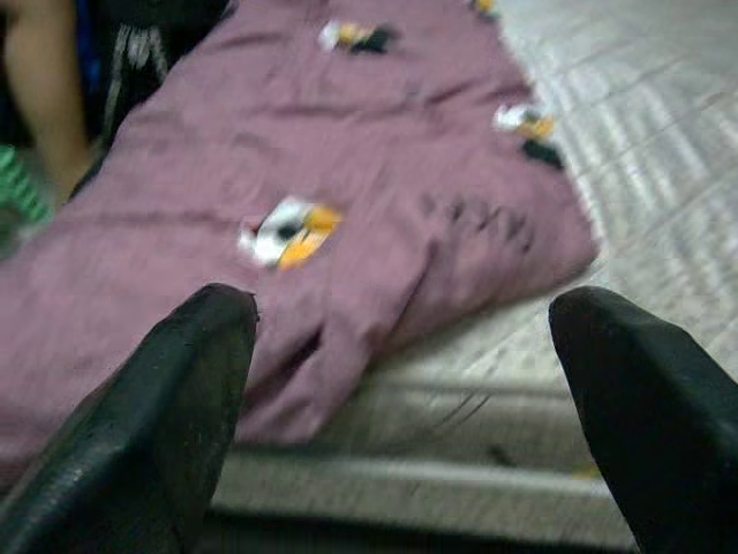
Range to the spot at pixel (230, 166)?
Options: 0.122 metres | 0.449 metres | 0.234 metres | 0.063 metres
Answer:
0.449 metres
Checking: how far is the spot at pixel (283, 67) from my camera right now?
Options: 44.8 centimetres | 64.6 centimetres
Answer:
64.6 centimetres
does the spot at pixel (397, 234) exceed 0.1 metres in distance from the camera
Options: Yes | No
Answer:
Yes
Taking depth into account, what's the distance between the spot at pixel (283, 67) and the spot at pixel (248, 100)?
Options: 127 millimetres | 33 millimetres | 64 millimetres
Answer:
127 millimetres
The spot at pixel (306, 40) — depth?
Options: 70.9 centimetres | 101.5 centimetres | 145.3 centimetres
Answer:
70.9 centimetres
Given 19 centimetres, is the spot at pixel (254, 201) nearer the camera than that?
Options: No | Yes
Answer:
No
